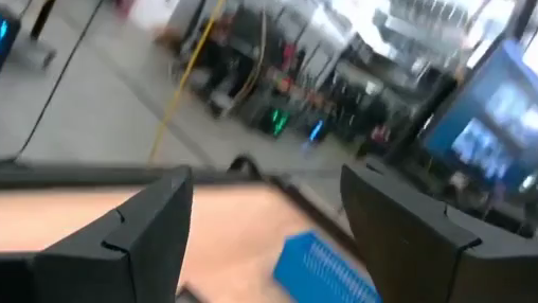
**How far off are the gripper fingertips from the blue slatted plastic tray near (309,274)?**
39.8 cm.

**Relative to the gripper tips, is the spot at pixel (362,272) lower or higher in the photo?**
Lower.

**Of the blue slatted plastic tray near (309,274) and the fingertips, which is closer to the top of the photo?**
The fingertips.

